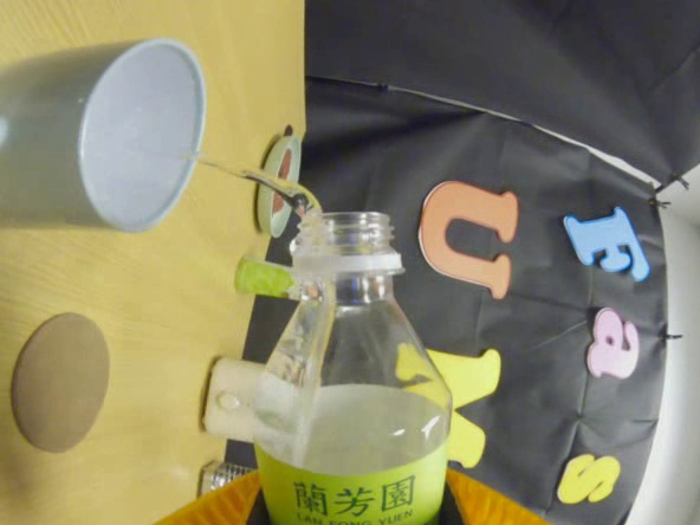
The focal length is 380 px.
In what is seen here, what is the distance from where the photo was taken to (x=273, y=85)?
65.6 centimetres

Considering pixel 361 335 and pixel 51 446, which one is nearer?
pixel 361 335

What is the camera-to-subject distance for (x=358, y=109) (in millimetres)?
993

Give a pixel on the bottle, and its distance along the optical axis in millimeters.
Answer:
(355, 442), 82 millimeters

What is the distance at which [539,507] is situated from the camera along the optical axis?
29.11 inches

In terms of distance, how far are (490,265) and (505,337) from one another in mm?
214

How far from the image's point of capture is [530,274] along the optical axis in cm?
94.3

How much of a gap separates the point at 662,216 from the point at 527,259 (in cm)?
86.9

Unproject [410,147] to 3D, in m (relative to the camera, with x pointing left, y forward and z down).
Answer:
(-0.157, 0.968, -0.358)

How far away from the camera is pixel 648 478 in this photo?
826mm

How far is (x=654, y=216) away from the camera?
1124 millimetres

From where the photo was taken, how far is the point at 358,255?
0.340 ft

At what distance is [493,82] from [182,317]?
104.9 cm

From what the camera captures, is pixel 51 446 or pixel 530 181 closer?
pixel 51 446

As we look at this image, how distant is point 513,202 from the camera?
99.0 centimetres

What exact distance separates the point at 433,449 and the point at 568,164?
128.4 cm

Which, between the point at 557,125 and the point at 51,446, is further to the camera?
the point at 557,125

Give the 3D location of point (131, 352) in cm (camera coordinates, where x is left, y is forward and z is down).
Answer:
(23.3, 34.6, 10.0)

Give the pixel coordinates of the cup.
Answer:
[67, 142]
